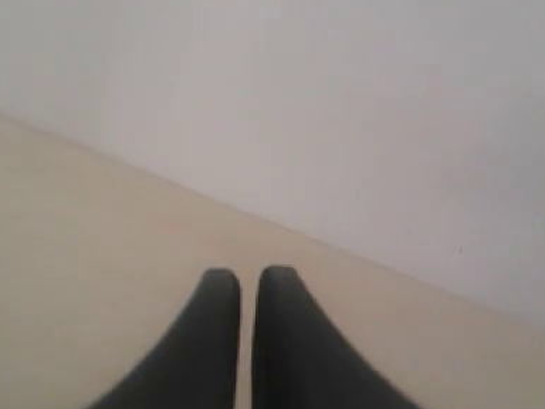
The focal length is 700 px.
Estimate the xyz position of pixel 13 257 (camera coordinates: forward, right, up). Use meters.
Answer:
(0.520, -0.192, -0.039)

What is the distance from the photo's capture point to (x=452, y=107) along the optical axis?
2.130 feet

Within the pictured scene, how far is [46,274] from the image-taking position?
514 millimetres

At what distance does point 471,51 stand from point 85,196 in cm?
37.6

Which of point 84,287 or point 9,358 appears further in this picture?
point 84,287

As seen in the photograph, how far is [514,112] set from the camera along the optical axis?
2.115 feet

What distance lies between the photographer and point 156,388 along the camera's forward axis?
77mm

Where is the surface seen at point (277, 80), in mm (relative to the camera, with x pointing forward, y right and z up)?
(660, 5, 119)

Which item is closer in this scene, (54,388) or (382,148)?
(54,388)

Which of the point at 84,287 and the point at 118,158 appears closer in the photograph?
the point at 84,287

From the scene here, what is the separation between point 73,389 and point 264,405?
34.3 cm

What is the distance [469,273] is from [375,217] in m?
0.11

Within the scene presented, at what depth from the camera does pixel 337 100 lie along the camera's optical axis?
2.165ft

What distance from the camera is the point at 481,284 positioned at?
709mm

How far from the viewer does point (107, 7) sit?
0.66 m

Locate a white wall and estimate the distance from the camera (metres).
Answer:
(373, 61), 0.643 metres

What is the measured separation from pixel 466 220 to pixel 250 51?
26.5 cm

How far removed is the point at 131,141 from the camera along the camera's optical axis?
0.70m
